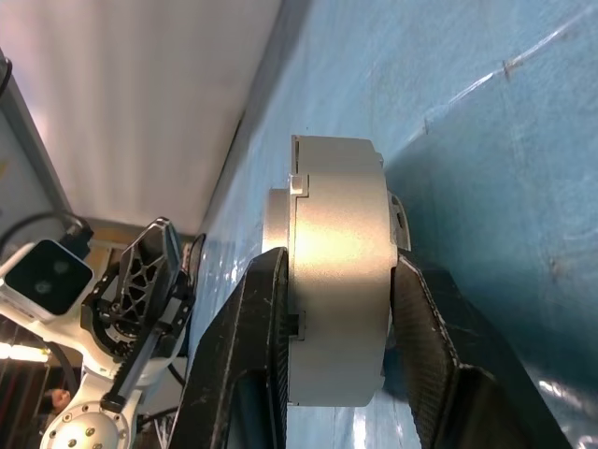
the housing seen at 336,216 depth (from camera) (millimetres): 94
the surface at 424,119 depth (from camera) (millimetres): 140
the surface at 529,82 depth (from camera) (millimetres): 98
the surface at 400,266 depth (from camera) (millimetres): 86
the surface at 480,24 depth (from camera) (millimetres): 121
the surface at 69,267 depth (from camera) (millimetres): 237
